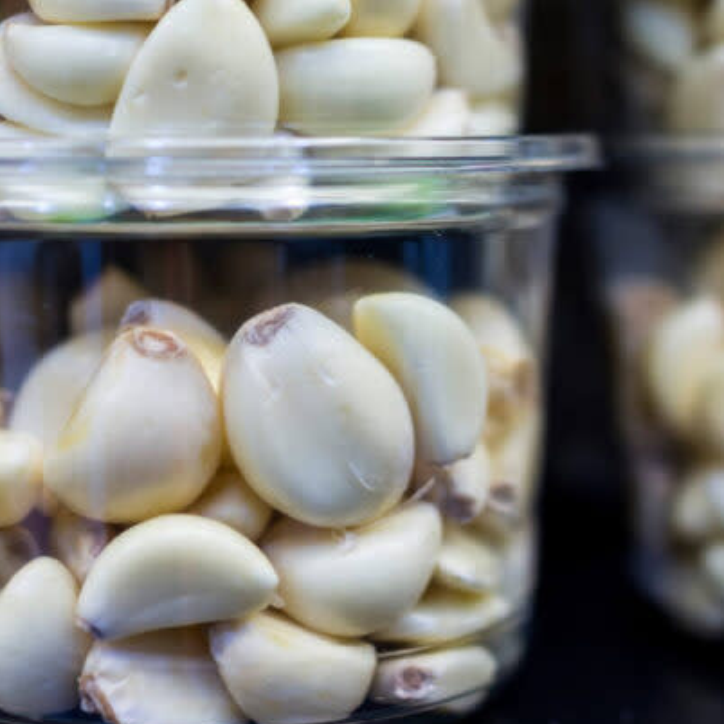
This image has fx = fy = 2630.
Need depth of the clear plastic container seen at (186, 433) from the camera.
[A] 35.9 centimeters [B] 53.7 centimeters
-> A
Roughly how far is the clear plastic container seen at (186, 433) from the container lip seen at (184, 157) in the actual scene?
[A] 3.8 centimeters [B] 6.5 centimeters
-> A
How far into the scene is the container lip seen at (184, 157), counting from the camera?
[A] 17.4 centimeters [B] 75.6 centimeters [C] 36.2 centimeters [D] 157.8 centimeters
-> C
